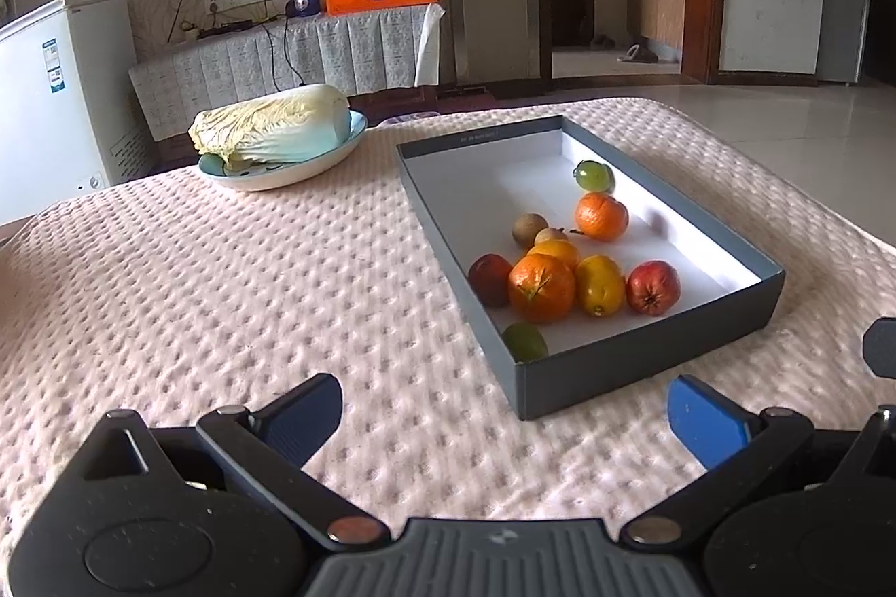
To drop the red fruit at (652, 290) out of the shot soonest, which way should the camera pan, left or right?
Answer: left
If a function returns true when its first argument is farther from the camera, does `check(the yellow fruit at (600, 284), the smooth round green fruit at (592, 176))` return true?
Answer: no
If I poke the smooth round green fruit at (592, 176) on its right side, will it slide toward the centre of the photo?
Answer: yes
